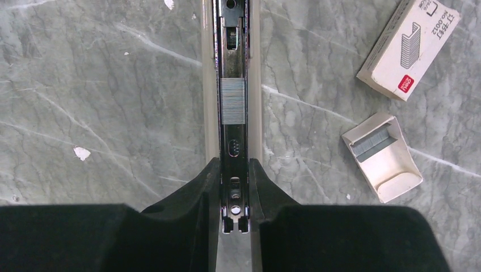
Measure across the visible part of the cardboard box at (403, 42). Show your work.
Physical size ≈ 3.2 cm
Edges: (384, 30), (432, 61)
Size in the image = √((432 − 384)² + (61 − 30)²) = 57 px
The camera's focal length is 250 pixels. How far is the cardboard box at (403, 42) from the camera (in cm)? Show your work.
Depth = focal length × physical size / size in the image = 250 × 3.2 / 57 = 14.0 cm
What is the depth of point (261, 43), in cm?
14.5
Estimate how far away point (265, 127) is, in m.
0.159
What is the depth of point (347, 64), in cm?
15.2
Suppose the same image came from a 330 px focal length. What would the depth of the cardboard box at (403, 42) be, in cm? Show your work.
Depth = focal length × physical size / size in the image = 330 × 3.2 / 57 = 18.5 cm
